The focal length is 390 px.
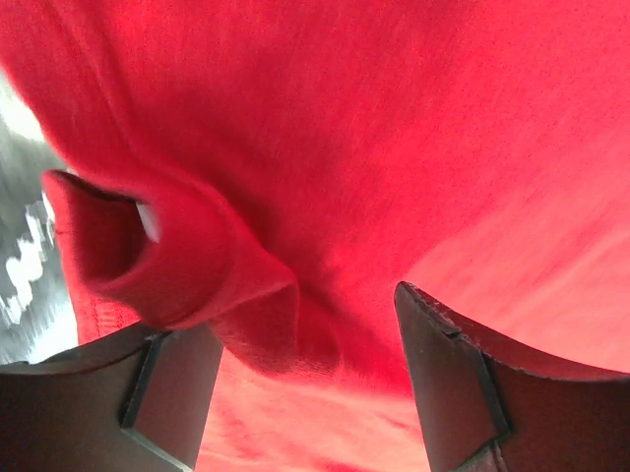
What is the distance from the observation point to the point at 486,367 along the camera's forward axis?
0.074 m

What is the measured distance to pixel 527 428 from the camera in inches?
2.36

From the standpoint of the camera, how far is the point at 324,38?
101mm

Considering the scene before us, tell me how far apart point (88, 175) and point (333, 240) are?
0.080 m

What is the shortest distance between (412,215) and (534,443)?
3.53 inches

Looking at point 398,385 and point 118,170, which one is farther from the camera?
point 398,385

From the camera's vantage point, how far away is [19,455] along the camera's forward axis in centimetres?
5.0

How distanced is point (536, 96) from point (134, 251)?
13.2cm

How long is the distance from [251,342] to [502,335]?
8.1 cm

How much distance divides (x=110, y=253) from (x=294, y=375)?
0.080 m

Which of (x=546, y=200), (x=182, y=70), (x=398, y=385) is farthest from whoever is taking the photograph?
(x=398, y=385)

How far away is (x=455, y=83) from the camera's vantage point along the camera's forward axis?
11.2 cm

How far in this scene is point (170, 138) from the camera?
0.112 meters

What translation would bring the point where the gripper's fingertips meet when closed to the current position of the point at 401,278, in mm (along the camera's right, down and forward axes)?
(37, -3, 8)

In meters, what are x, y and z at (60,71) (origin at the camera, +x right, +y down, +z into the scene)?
(-0.063, -0.041, 0.093)

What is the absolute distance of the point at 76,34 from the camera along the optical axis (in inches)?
3.61

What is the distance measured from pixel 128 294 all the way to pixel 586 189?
0.159 metres

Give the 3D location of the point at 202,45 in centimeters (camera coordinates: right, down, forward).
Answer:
(-3.0, -5.0, 9.9)

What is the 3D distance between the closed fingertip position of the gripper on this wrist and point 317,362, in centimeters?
3.0

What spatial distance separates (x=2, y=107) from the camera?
0.330 feet

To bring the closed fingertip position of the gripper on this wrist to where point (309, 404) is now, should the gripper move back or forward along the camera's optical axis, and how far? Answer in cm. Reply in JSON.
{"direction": "forward", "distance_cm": 5.1}

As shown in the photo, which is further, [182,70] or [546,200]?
[546,200]

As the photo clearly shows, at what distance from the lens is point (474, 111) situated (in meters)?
0.120

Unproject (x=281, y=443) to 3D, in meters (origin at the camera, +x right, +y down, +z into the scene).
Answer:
(-0.021, 0.119, 0.221)

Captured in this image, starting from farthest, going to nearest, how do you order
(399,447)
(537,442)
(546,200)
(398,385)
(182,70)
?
(399,447) → (398,385) → (546,200) → (182,70) → (537,442)

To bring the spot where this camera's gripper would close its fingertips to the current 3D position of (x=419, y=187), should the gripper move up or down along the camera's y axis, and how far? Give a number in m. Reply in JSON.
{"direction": "up", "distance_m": 0.037}

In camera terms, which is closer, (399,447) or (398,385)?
(398,385)
